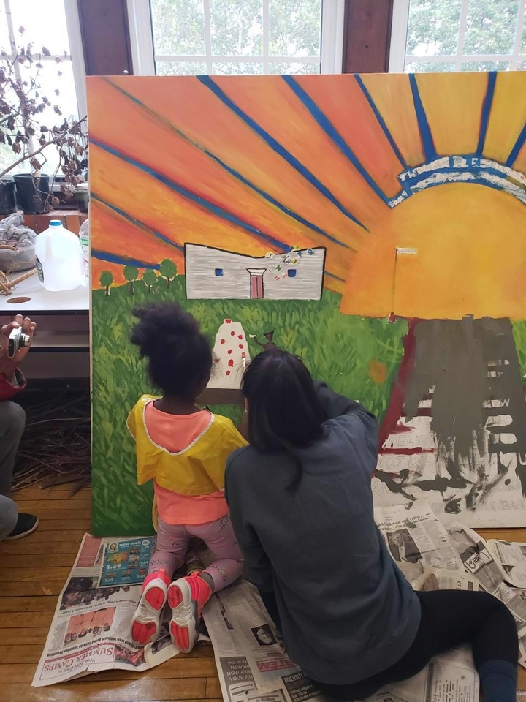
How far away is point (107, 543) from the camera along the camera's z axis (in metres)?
1.50

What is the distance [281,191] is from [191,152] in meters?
0.25

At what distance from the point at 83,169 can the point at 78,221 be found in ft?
0.68

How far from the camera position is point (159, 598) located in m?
1.21

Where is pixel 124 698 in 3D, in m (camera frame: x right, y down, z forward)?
(-0.29, 0.74, 1.10)

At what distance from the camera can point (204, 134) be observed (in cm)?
130

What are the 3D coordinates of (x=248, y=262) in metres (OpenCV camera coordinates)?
(-0.04, -0.23, 1.37)

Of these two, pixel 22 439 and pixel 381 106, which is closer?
pixel 381 106

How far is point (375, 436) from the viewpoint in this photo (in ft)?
3.56

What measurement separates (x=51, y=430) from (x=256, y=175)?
1.35 m

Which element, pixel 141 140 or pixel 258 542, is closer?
pixel 258 542

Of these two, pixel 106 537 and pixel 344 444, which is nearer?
pixel 344 444

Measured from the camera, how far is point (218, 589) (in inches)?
51.8

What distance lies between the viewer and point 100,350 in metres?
1.42

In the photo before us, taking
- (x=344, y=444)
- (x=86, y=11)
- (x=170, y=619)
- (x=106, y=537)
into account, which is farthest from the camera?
(x=86, y=11)

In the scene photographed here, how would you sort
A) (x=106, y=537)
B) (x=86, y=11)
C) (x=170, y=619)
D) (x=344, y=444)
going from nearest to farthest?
1. (x=344, y=444)
2. (x=170, y=619)
3. (x=106, y=537)
4. (x=86, y=11)

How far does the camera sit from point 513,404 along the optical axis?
149 cm

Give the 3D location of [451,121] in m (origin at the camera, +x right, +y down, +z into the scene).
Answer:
(0.48, -0.58, 1.31)

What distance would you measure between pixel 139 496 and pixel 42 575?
323 mm

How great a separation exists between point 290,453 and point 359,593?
0.29 m

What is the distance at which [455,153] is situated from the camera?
133 cm

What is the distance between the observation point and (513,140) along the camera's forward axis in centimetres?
133

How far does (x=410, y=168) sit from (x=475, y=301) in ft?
1.31
